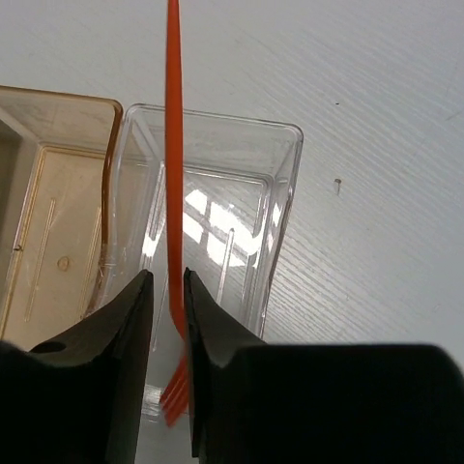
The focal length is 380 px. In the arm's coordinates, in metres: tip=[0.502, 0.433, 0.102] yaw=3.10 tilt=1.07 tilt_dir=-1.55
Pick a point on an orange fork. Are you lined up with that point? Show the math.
Orange fork: at (174, 400)
Spot straight below the gripper: (188, 289)
Gap right in the image ≈ -0.006 m
Gap up in the image ≈ -0.062 m
Image right, in the arm's axes = (cos(yaw), sin(yaw)) = (cos(3.10), sin(3.10)) = (-0.999, 0.042)
Image up, in the arm's axes = (-sin(yaw), cos(yaw)) = (-0.042, -0.999)
Move = gap right × image right + gap up × image up = -0.006 × (-0.999, 0.042) + (-0.062) × (-0.042, -0.999) = (0.009, 0.062) m
Goal = tip + move = (0.502, 0.433) + (0.009, 0.062) = (0.511, 0.495) m
Length of the move = √(0.009² + 0.062²) = 0.063 m
Lined up (within 0.02 m)? 0.063 ≥ 0.02, so no
